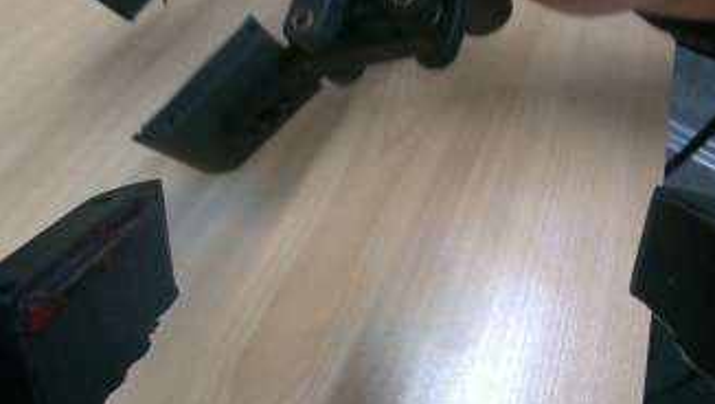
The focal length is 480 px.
1. What's the distance to the surface at (84, 358) from the camera position? A rough figure will do. Use a full sentence.
The distance from the camera to the surface at (84, 358) is 63 millimeters.
2. Quick check: how far is the surface at (327, 18) from the surface at (84, 358)? A rough figure will do. Reply in plain English.
Straight-line distance, the surface at (327, 18) to the surface at (84, 358): 76 millimeters.
3. I'd like to know the distance between the surface at (402, 99) and the surface at (516, 376). A rough figure will do. Use a full sentence.
The straight-line distance between the surface at (402, 99) and the surface at (516, 376) is 130 millimeters.
4. Which is farther out, the surface at (564, 91) or the surface at (621, 238)? Use a full sentence.
In this photo, of the surface at (564, 91) and the surface at (621, 238), the more distant one is the surface at (564, 91).
5. What distance separates the surface at (470, 372) from the surface at (564, 91)? A rough figure will do. Use a full sentence.
Measured point to point, the surface at (470, 372) and the surface at (564, 91) are 160 millimeters apart.
6. When you look at this photo, can you tell me which of the two, the surface at (327, 18) or the surface at (516, 376), is positioned farther away from the camera that took it? Use a full sentence.
Given the surface at (327, 18) and the surface at (516, 376), the farther one from the lens is the surface at (516, 376).
7. Are the camera and the surface at (402, 99) less than 560 millimeters apart?
yes
